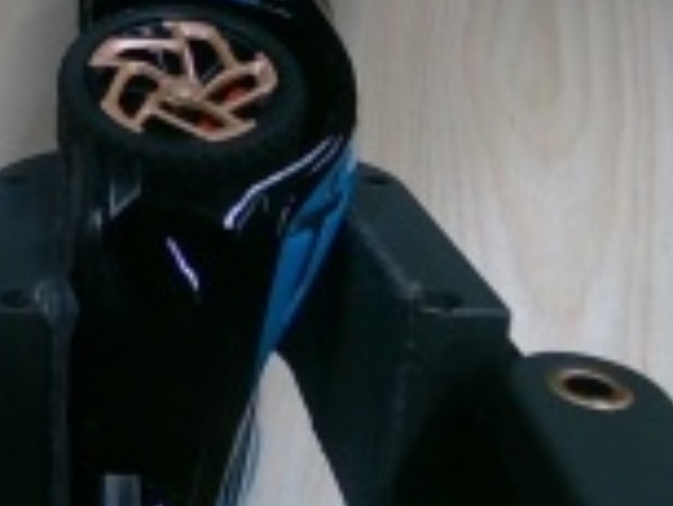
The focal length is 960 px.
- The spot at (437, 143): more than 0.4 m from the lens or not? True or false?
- false
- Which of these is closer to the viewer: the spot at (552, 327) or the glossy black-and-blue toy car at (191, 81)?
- the glossy black-and-blue toy car at (191, 81)
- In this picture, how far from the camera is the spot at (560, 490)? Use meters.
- ~0.064 m
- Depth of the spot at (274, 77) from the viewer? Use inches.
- ~3.0 in
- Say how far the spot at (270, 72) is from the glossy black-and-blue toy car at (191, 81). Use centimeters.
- ~0.7 cm
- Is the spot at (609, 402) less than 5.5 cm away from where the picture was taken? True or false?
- false
